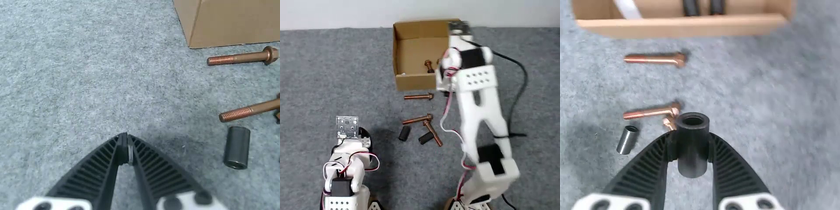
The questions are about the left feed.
For this image, determine the depth of the bolt @ (240, 57).
1. 1.026 m
2. 0.223 m
3. 0.617 m
4. 0.371 m
2.
Guess how far the sleeve @ (236, 146) is from the lens.
1. 0.087 m
2. 0.167 m
2.
Distance from the sleeve @ (236, 146) to the bolt @ (240, 57)?
1. 0.110 m
2. 0.211 m
3. 0.057 m
1.
